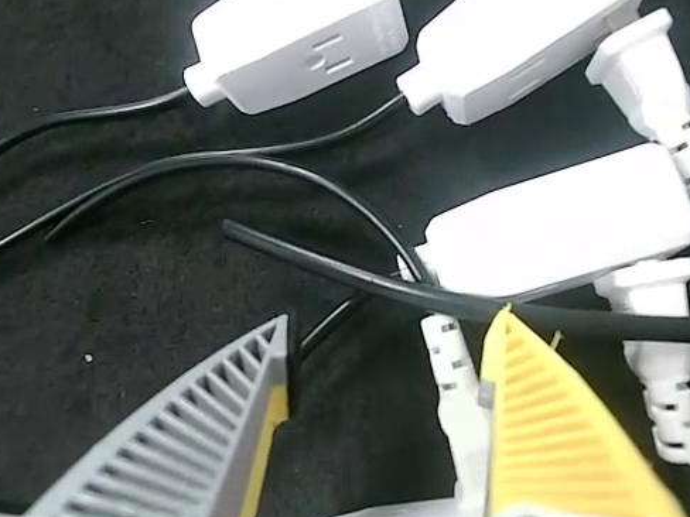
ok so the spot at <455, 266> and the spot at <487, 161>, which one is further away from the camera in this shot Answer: The spot at <487, 161>
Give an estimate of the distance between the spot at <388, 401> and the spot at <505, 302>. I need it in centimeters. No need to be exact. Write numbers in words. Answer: Four centimetres
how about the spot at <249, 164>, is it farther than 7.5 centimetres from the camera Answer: Yes
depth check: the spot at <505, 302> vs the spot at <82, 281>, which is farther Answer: The spot at <82, 281>
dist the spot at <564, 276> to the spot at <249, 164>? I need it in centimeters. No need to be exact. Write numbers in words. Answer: Eight centimetres
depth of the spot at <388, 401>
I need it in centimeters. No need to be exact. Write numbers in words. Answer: Fifteen centimetres
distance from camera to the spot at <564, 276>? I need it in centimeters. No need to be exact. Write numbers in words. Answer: Twelve centimetres
